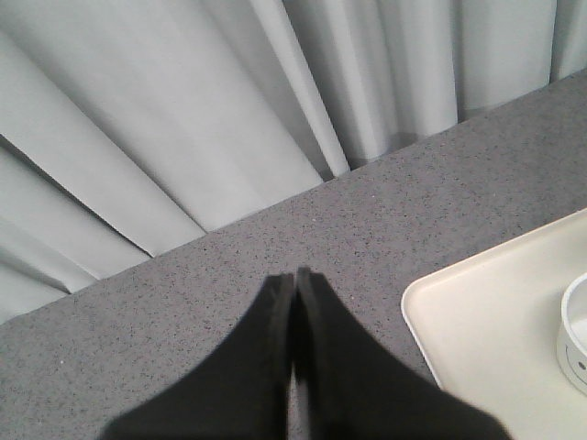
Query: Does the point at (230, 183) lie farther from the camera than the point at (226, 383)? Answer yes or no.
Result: Yes
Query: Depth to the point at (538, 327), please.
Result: 45.1 cm
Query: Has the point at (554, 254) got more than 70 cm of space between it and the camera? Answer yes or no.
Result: No
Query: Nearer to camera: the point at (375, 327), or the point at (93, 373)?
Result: The point at (375, 327)
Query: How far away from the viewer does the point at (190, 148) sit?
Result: 56.8 cm
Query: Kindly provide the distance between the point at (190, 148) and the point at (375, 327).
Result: 31.1 cm
